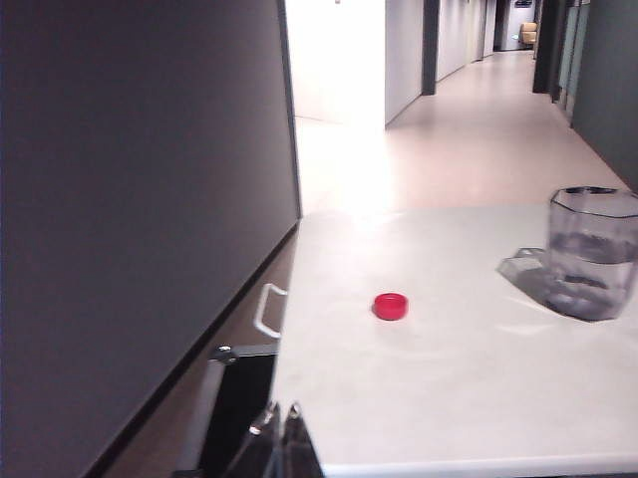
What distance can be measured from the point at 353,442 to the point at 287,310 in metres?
0.178

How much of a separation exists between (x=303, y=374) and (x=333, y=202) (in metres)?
2.725

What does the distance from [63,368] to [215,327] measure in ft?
2.485

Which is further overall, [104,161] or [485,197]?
[485,197]

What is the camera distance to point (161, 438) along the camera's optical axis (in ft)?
4.396

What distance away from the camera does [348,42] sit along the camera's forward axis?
435.6cm

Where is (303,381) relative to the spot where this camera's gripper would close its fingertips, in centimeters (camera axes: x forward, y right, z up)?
(26.4, -1.0, -7.5)

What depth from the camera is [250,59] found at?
2061 mm

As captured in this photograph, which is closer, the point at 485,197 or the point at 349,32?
the point at 485,197

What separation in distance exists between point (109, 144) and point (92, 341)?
0.508 m

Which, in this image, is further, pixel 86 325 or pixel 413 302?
pixel 86 325

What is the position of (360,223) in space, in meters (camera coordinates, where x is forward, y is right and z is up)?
(0.658, 0.048, 0.024)

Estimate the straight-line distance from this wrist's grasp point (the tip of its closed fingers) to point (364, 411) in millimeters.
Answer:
248

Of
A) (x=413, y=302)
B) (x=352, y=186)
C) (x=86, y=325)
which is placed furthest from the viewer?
(x=352, y=186)

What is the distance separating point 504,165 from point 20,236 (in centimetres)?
330.1

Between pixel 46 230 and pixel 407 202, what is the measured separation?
227.6 centimetres

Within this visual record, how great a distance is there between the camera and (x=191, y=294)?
1.630 meters

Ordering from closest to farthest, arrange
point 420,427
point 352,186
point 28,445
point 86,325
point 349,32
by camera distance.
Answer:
point 420,427
point 28,445
point 86,325
point 352,186
point 349,32

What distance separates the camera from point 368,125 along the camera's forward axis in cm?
470.1

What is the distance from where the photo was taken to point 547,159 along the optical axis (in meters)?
3.571

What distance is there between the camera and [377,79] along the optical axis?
447.3 cm

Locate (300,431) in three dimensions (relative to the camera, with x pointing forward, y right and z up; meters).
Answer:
(0.086, -0.005, -0.037)

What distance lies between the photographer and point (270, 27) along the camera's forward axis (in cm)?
229.1

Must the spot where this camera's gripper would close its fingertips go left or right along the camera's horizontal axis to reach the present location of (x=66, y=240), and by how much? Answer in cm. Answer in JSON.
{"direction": "left", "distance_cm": 60.0}

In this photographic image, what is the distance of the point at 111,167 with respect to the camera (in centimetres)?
119.5

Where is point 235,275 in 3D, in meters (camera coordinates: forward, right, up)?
(1.980, -0.403, -0.155)

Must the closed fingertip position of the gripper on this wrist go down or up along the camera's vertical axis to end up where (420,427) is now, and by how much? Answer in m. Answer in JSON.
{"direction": "down", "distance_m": 0.090}
